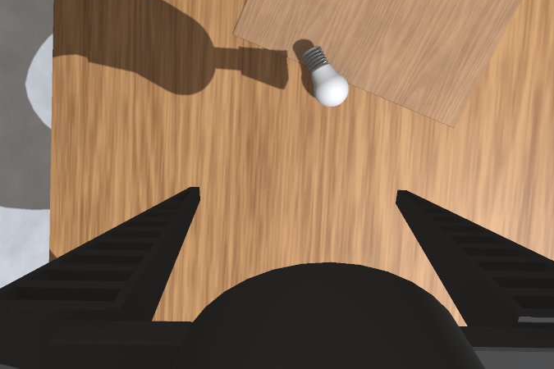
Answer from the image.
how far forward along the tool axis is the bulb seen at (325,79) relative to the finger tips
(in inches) 4.7 in.
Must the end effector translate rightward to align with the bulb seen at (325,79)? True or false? True.
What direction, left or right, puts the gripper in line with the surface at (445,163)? Right.
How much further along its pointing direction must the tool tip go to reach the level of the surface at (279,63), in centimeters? 15.6 cm.
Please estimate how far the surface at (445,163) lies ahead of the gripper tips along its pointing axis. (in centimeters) 10.8 cm.
